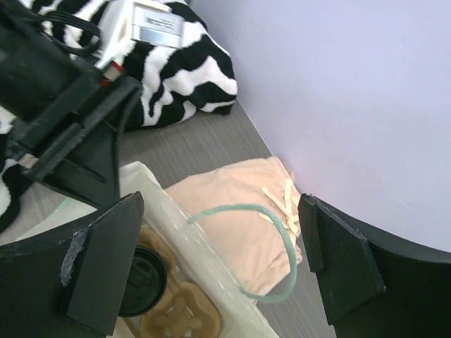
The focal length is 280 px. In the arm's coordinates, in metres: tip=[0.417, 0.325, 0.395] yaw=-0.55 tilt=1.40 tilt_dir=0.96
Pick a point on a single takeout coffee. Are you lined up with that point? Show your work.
Single takeout coffee: at (148, 277)
Spot straight below the gripper: (154, 270)
Offset right in the picture ≈ -0.006 m
Offset up in the picture ≈ -0.009 m
Picture right, in the arm's axes = (cos(yaw), sin(yaw)) = (cos(-0.55), sin(-0.55)) = (0.853, -0.523)
Picture up, in the arm's axes = (-sin(yaw), cos(yaw)) = (0.523, 0.853)
Move = offset right * picture right + offset up * picture up = -0.006 * (0.853, -0.523) + (-0.009) * (0.523, 0.853) = (-0.010, -0.005) m
Target = tip + move = (0.417, 0.325) + (-0.010, -0.005) = (0.407, 0.320) m
Distance to move = sqrt((-0.010)^2 + (-0.005)^2) = 0.011 m
Lined up (within 0.02 m)? 0.011 < 0.02, so yes
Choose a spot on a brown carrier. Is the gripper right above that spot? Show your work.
Brown carrier: at (175, 313)
Spot straight below the gripper: (154, 270)
Offset right in the picture ≈ 0.056 m
Offset up in the picture ≈ -0.044 m
Picture right, in the arm's axes = (cos(yaw), sin(yaw)) = (cos(-0.55), sin(-0.55)) = (0.853, -0.523)
Picture up, in the arm's axes = (-sin(yaw), cos(yaw)) = (0.523, 0.853)
Move = offset right * picture right + offset up * picture up = 0.056 * (0.853, -0.523) + (-0.044) * (0.523, 0.853) = (0.025, -0.067) m
Target = tip + move = (0.417, 0.325) + (0.025, -0.067) = (0.442, 0.258) m
Distance to move = sqrt(0.025^2 + (-0.067)^2) = 0.072 m
Lined up (within 0.02 m)? 0.072 >= 0.02, so no
